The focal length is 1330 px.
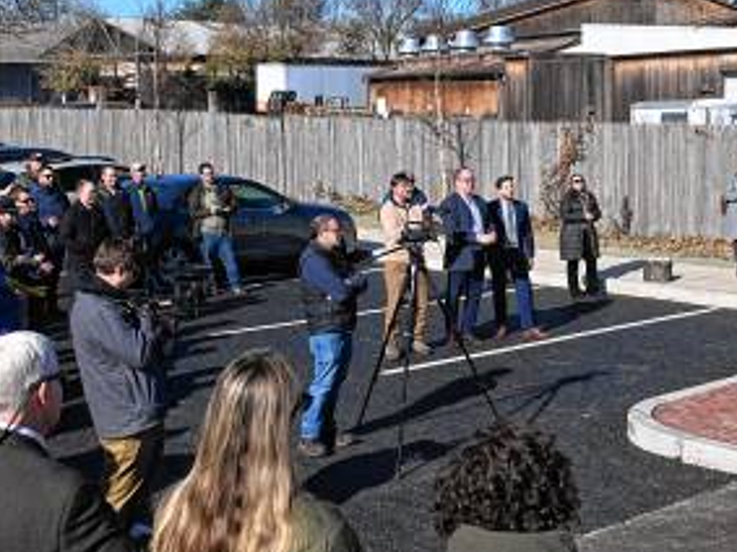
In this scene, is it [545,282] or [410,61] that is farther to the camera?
[410,61]

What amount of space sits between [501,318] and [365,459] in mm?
5017

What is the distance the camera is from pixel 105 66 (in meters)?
57.4

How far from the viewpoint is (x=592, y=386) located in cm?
1152

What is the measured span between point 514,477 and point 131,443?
12.4ft

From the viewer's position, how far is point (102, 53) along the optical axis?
2389 inches

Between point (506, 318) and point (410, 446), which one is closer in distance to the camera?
point (410, 446)

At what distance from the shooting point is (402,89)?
41602 millimetres

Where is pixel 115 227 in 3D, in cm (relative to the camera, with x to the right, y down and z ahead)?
(-263, -51, 1393)

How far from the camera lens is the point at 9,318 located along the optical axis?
8.49 meters

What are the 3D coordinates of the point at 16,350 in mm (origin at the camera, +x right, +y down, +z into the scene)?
(-909, 191, 3469)

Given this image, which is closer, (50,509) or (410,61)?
(50,509)

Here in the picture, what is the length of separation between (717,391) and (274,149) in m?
19.7

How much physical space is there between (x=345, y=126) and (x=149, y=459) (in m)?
22.0

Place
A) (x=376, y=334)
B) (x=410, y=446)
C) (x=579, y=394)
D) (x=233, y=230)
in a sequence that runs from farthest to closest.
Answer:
1. (x=233, y=230)
2. (x=376, y=334)
3. (x=579, y=394)
4. (x=410, y=446)

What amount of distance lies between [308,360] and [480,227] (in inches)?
87.9

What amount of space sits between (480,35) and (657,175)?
835 inches

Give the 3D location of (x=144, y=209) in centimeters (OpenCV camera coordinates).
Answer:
(-260, -78, 1554)

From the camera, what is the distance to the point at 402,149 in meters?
26.7

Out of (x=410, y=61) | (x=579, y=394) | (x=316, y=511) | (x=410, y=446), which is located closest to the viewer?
(x=316, y=511)

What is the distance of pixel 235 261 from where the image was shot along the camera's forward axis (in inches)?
659

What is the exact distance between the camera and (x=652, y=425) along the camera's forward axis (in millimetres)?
9795

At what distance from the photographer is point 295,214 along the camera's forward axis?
17.8m
